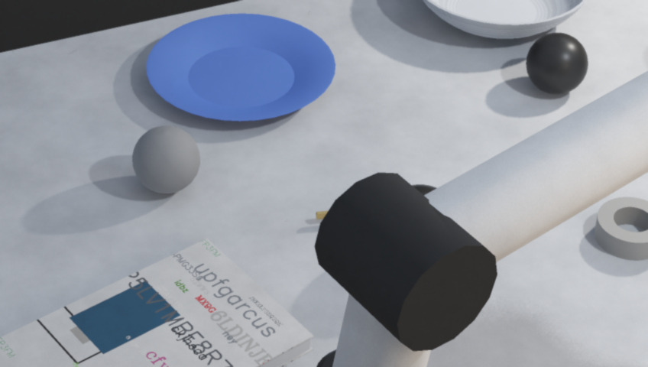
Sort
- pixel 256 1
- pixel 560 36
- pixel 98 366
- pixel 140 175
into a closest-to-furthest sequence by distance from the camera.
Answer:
pixel 98 366, pixel 140 175, pixel 560 36, pixel 256 1

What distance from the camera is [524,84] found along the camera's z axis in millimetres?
1414

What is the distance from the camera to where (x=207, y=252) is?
47.16 inches

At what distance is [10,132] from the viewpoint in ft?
4.391

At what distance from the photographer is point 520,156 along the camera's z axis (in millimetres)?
692

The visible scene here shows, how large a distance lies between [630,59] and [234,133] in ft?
1.291

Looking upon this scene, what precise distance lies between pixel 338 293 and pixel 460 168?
0.631ft

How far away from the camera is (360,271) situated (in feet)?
2.164

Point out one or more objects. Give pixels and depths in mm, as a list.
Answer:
- ball (166, 159): 1239 mm

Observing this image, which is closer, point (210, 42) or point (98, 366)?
point (98, 366)

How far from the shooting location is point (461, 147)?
1336mm

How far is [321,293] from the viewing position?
1.186 m

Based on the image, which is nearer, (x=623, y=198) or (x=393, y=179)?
(x=393, y=179)

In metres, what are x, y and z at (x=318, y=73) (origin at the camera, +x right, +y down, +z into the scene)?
(-0.005, -0.102, 1.398)

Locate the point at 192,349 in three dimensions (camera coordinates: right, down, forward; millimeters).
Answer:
(-97, 122, 1114)

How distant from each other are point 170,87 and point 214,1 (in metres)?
0.396

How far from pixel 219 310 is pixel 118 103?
11.95 inches

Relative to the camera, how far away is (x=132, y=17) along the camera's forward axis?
1.718 metres
